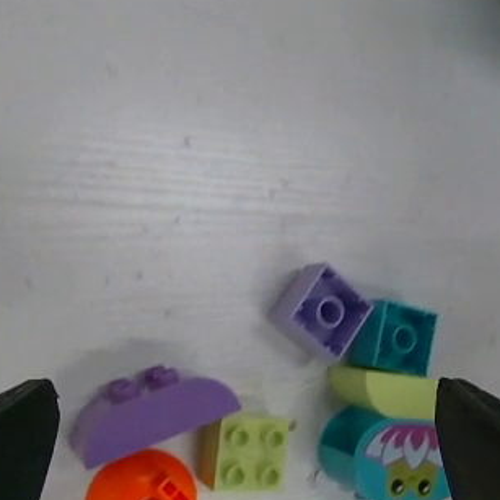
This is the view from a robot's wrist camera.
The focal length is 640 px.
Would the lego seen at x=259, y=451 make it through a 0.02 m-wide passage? no
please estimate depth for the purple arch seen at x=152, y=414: 0.240 m
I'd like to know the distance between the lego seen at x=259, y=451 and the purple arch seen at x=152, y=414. 0.054 m
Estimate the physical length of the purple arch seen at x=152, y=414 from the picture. 0.064 m
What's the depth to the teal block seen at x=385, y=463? 0.284 m
